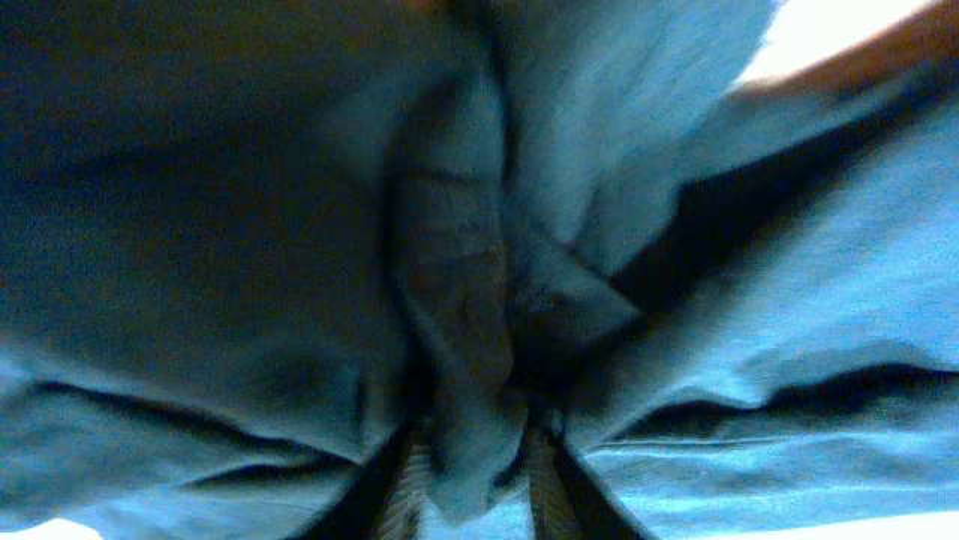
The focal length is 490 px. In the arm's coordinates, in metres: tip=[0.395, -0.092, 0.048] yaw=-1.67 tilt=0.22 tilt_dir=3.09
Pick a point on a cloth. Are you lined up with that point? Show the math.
Cloth: at (501, 222)
Going straight down, the gripper lands at: (476, 297)
Gap right in the picture ≈ 0.006 m
Gap up in the picture ≈ 0.018 m
Picture right, in the arm's axes = (cos(yaw), sin(yaw)) = (cos(-1.67), sin(-1.67)) = (-0.099, -0.995)
Picture up, in the arm's axes = (-sin(yaw), cos(yaw)) = (0.995, -0.099)
Move = gap right × picture right + gap up × picture up = 0.006 × (-0.099, -0.995) + 0.018 × (0.995, -0.099) = (0.017, -0.008) m
New position = tip + move = (0.395, -0.092) + (0.017, -0.008) = (0.412, -0.100) m
Distance to move = √(0.017² + (-0.008)²) = 0.019 m
Lined up (within 0.02 m)? 0.019 < 0.02, so yes
